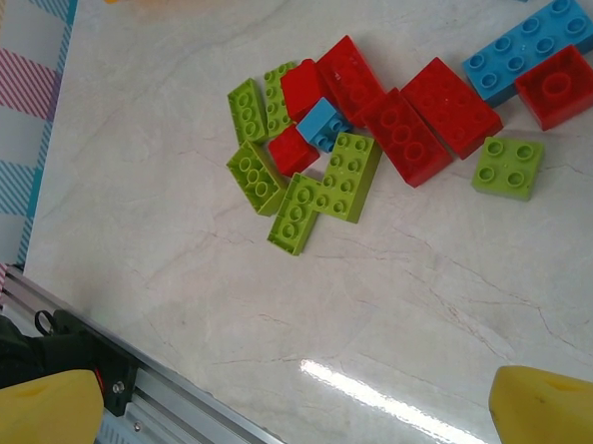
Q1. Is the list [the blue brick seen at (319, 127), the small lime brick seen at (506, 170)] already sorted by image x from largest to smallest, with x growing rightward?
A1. No.

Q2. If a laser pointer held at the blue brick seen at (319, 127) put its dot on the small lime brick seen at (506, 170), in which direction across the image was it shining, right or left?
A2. Right.

